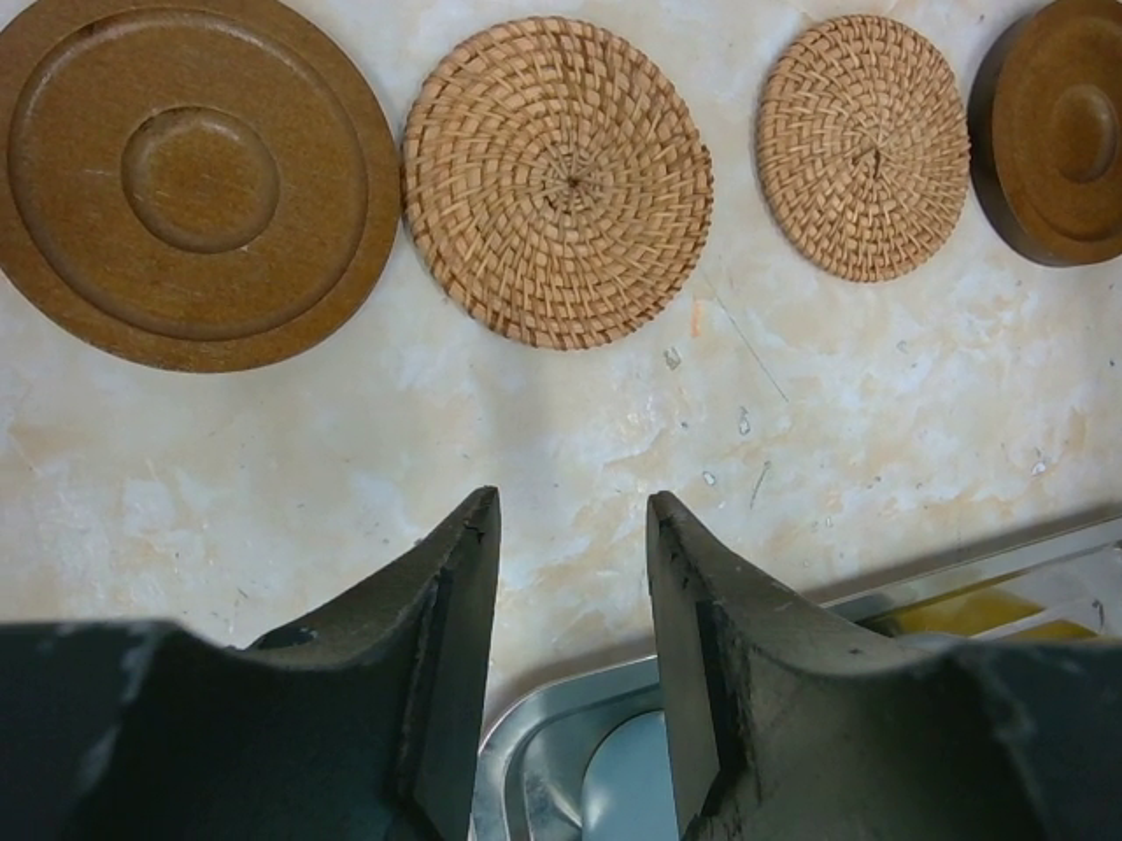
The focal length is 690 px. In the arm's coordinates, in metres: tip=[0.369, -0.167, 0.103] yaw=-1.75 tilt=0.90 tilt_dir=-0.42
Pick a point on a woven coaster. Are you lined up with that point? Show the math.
Woven coaster: pixel (558, 170)
Where the gripper would land if lowered vertically: (504, 476)
Offset right in the picture: about 0.016 m
Offset up in the picture: about 0.101 m
Picture right, in the arm's axes = (cos(yaw), sin(yaw)) = (cos(-1.75), sin(-1.75)) = (-0.178, -0.984)
Picture up, in the arm's axes = (-sin(yaw), cos(yaw)) = (0.984, -0.178)
Move = offset right * picture right + offset up * picture up = 0.016 * (-0.178, -0.984) + 0.101 * (0.984, -0.178) = (0.097, -0.034) m
Goal = tip + move = (0.369, -0.167) + (0.097, -0.034) = (0.466, -0.201) m
Length of the move = sqrt(0.097^2 + (-0.034)^2) = 0.103 m
Lined up (within 0.02 m)? 0.103 >= 0.02, so no
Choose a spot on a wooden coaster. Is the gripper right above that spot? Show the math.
Wooden coaster: pixel (200, 183)
Where the gripper would land if lowered vertically: (504, 476)
Offset right in the picture: about -0.090 m
Offset up in the picture: about 0.086 m
Picture right, in the arm's axes = (cos(yaw), sin(yaw)) = (cos(-1.75), sin(-1.75)) = (-0.178, -0.984)
Picture up, in the arm's axes = (-sin(yaw), cos(yaw)) = (0.984, -0.178)
Move = offset right * picture right + offset up * picture up = -0.090 * (-0.178, -0.984) + 0.086 * (0.984, -0.178) = (0.101, 0.073) m
Goal = tip + move = (0.369, -0.167) + (0.101, 0.073) = (0.470, -0.094) m
Length of the move = sqrt(0.101^2 + 0.073^2) = 0.125 m
Lined up (within 0.02 m)? 0.125 >= 0.02, so no
